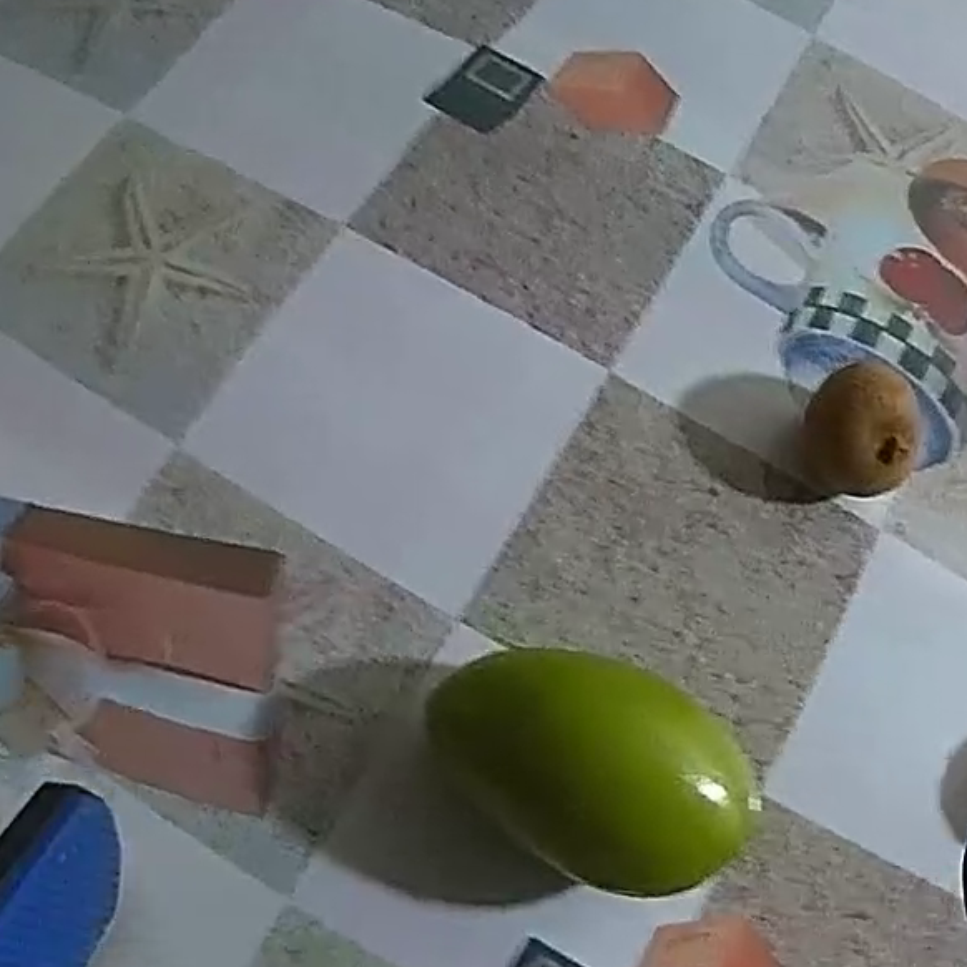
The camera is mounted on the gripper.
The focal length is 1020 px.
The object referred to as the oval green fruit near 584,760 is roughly 2.1 in long.
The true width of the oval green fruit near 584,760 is 1.4 in.
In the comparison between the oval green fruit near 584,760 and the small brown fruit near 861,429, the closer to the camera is the oval green fruit.
